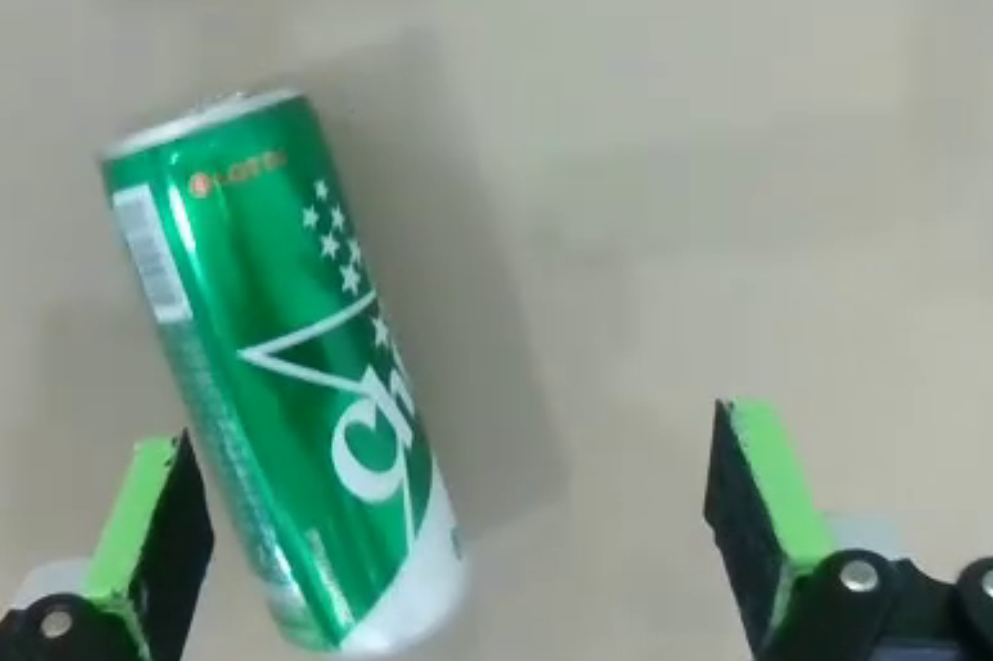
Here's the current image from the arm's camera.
Test: the can width greater than 1 in? (yes/no)

Yes

I'd like the distance from the camera to the can. [inches]

Approx. 7.2 in

